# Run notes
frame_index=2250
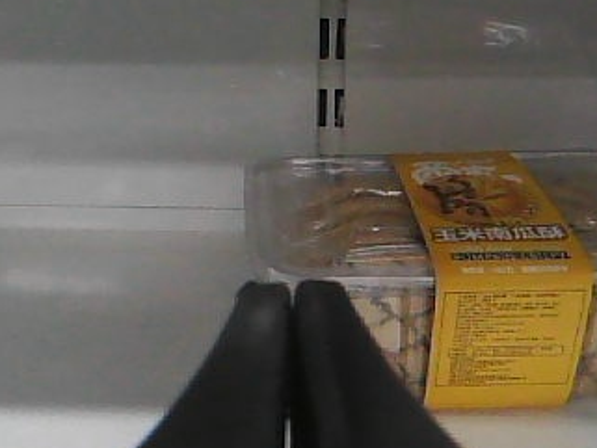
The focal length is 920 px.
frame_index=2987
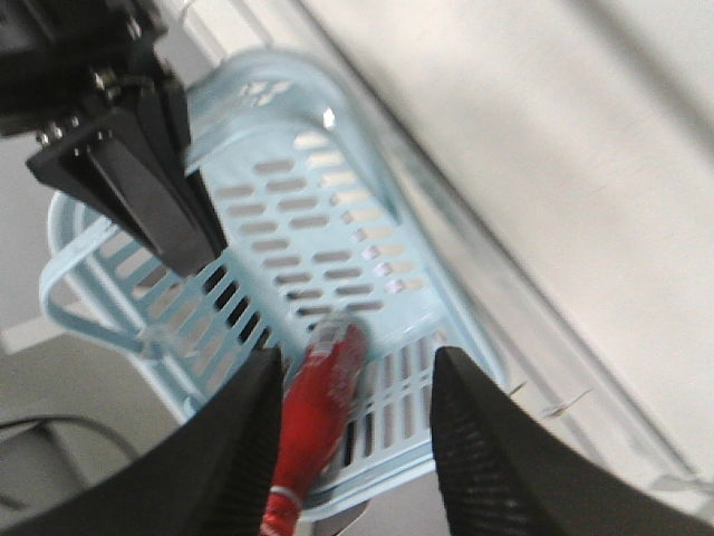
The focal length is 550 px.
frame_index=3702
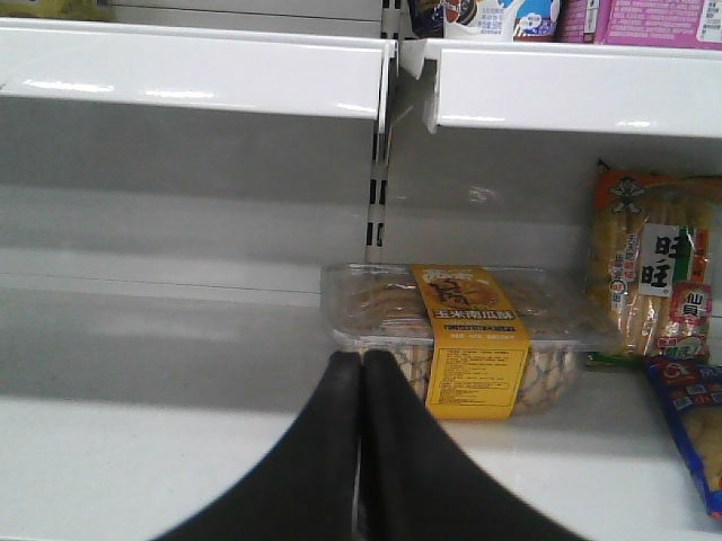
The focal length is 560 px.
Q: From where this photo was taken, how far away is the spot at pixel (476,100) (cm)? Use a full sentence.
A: The photo places the spot at pixel (476,100) at a depth of 20.5 cm.
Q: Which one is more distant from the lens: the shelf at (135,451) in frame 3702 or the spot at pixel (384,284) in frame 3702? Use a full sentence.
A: Between the spot at pixel (384,284) in frame 3702 and the shelf at (135,451) in frame 3702, the one that lies farther from the camera is the spot at pixel (384,284) in frame 3702.
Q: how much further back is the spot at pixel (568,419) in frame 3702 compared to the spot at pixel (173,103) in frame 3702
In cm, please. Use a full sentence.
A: Depth-wise, the spot at pixel (568,419) in frame 3702 exceeds the spot at pixel (173,103) in frame 3702 by 24.7 cm.
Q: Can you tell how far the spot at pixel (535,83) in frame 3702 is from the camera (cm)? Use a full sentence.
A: The camera is separated from the spot at pixel (535,83) in frame 3702 by 20.4 cm.
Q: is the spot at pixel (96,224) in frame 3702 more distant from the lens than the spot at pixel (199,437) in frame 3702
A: yep
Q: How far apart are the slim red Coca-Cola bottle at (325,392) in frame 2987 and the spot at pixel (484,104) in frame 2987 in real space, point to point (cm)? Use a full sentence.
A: In the real scene, the slim red Coca-Cola bottle at (325,392) in frame 2987 and the spot at pixel (484,104) in frame 2987 are separated by 23.6 cm, point to point.
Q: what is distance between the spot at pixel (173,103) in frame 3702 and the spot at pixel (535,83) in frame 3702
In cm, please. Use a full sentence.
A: The spot at pixel (173,103) in frame 3702 and the spot at pixel (535,83) in frame 3702 are 14.3 cm apart.
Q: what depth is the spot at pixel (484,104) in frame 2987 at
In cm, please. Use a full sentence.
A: The depth of the spot at pixel (484,104) in frame 2987 is 39.6 cm.
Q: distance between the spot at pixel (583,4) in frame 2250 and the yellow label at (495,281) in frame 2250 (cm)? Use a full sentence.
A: The straight-line distance between the spot at pixel (583,4) in frame 2250 and the yellow label at (495,281) in frame 2250 is 24.1 cm.
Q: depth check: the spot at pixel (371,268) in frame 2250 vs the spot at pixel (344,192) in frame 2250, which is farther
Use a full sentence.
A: Of the pair the spot at pixel (371,268) in frame 2250 and the spot at pixel (344,192) in frame 2250, the one farther out is the spot at pixel (344,192) in frame 2250.
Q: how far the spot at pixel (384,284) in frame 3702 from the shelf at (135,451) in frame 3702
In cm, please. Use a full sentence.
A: Taking depth into account, the spot at pixel (384,284) in frame 3702 and the shelf at (135,451) in frame 3702 are 24.2 cm apart.
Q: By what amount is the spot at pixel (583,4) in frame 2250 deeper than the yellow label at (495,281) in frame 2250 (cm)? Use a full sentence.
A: The depth of the spot at pixel (583,4) in frame 2250 exceeds that of the yellow label at (495,281) in frame 2250 by 15.0 cm.
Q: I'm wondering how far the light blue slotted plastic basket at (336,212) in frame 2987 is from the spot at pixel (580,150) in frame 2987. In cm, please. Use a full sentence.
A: The segment joining the spot at pixel (580,150) in frame 2987 and the light blue slotted plastic basket at (336,212) in frame 2987 has a length of 18.8 cm.
